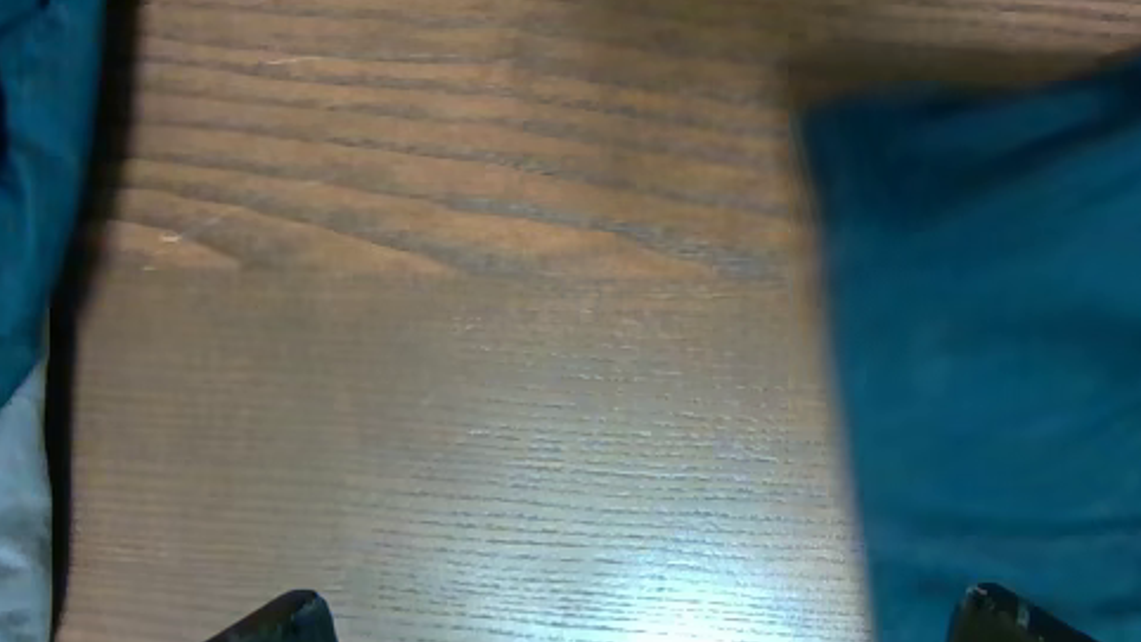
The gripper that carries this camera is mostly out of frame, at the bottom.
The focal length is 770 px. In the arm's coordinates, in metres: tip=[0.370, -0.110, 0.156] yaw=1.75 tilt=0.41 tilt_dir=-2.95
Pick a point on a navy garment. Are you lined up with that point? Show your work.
Navy garment: pixel (1106, 240)
Going straight down, the gripper lands at: (643, 433)
Gap right in the image ≈ 0.152 m
Gap up in the image ≈ 0.066 m
Image right, in the arm's axes = (cos(yaw), sin(yaw)) = (cos(1.75), sin(1.75)) = (-0.178, 0.984)
Image up, in the arm's axes = (-sin(yaw), cos(yaw)) = (-0.984, -0.178)
Move = gap right × image right + gap up × image up = 0.152 × (-0.178, 0.984) + 0.066 × (-0.984, -0.178) = (-0.092, 0.138) m
Goal = tip + move = (0.370, -0.110) + (-0.092, 0.138) = (0.278, 0.028) m
Distance to move = √((-0.092)² + 0.138²) = 0.166 m
Lined up (within 0.02 m)? 0.166 ≥ 0.02, so no
